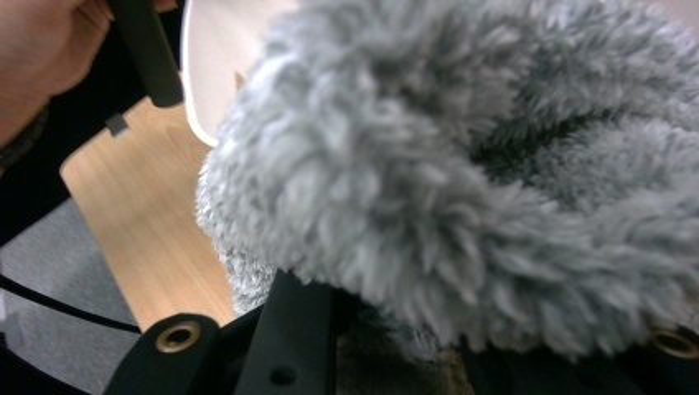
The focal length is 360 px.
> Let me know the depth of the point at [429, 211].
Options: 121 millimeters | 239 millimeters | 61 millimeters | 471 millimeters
61 millimeters
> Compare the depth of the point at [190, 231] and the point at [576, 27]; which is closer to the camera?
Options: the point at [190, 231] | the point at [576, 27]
the point at [576, 27]
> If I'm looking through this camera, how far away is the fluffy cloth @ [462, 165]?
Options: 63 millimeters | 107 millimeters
63 millimeters
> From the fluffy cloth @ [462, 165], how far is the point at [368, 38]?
28 millimeters
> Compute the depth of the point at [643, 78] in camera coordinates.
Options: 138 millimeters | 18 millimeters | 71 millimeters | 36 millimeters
71 millimeters
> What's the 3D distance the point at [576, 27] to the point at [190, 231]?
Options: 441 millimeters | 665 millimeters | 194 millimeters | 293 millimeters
293 millimeters
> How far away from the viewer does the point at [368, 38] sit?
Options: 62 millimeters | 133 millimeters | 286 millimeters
62 millimeters
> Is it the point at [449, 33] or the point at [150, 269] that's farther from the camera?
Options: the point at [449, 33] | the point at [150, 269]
the point at [150, 269]
